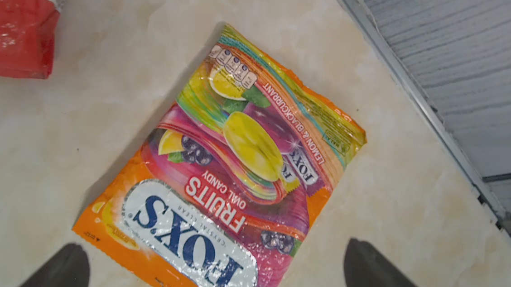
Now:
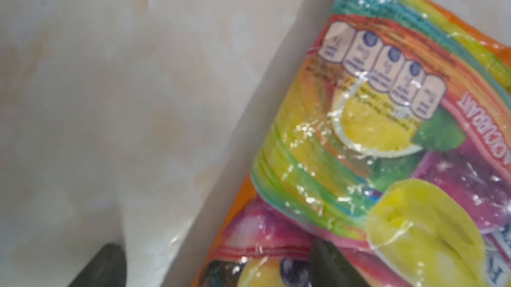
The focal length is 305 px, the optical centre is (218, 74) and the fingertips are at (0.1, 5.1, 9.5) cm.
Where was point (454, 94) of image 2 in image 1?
[261, 82]
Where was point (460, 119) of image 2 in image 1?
[266, 95]
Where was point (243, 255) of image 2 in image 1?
[166, 126]
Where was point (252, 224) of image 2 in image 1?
[172, 114]
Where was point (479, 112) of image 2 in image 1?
[276, 94]
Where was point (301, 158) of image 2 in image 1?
[195, 91]
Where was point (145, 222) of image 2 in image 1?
[126, 114]
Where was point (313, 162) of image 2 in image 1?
[200, 94]
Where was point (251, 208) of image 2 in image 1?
[173, 109]
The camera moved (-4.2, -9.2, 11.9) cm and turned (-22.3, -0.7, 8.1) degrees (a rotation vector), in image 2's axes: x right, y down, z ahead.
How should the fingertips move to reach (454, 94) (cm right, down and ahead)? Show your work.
Same point in image 1: (261, 82)
Lens distortion: small
Without the rotation = (261, 82) rotated by (22.3, 0.7, -8.1) degrees = (260, -49)
Parallax in x = 260 − 454 = -194 px
Pixels from centre = 260 − 218 = 42 px
Depth = (focal length × move right − pixels from centre × move ahead) / parallax = (305 × (-4.2) − 42 × 11.9) / (-194) = (-1281 − 499.8) / (-194) = -1780.8 / (-194) = 9.2 cm
Right of the camera = (x − centre x) × depth / focal length = (454 − 218) × 9.2 / 305 = 7.1 cm
Down from the camera = (y − centre y) × depth / focal length = (94 − 74) × 9.2 / 305 = 0.6 cm
From the fingertips = (right, down, depth) − fingertips = (7.1, 0.6, 9.2) − (0.1, 5.1, 9.5) = (7.0, -4.5, -0.3) cm
Between the fingers? no
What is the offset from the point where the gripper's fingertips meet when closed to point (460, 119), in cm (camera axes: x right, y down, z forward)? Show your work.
Same point in image 1: (266, 95)
Lens distortion: small
Without the rotation = (266, 95) rotated by (22.3, 0.7, -8.1) degrees = (266, -35)
Parallax in x = 266 − 460 = -194 px
Pixels from centre = 266 − 218 = 48 px
Depth = (focal length × move right − pixels from centre × move ahead) / parallax = (305 × (-4.2) − 48 × 11.9) / (-194) = (-1281 − 571.2) / (-194) = -1852.2 / (-194) = 9.5 cm
Right of the camera = (x − centre x) × depth / focal length = (460 − 218) × 9.5 / 305 = 7.5 cm
Down from the camera = (y − centre y) × depth / focal length = (119 − 74) × 9.5 / 305 = 1.4 cm
From the fingertips = (right, down, depth) − fingertips = (7.5, 1.4, 9.5) − (0.1, 5.1, 9.5) = (7.4, -3.7, 0.0) cm
Between the fingers? no
